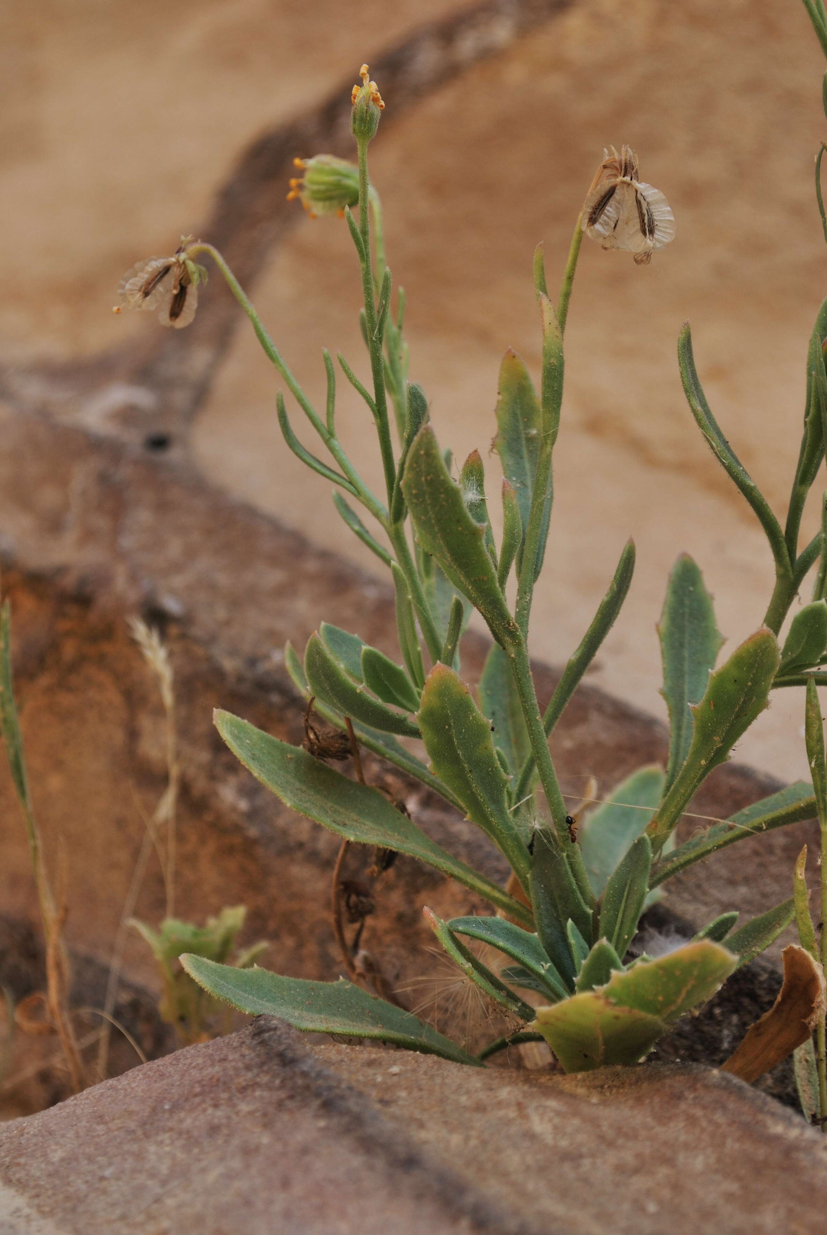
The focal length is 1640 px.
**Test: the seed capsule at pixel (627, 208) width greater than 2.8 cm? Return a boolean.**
False

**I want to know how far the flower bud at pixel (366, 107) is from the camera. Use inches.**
7.1 in.

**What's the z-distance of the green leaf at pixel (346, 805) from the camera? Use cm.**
20.6 cm.

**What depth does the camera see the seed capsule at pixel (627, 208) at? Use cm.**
17.5 cm.

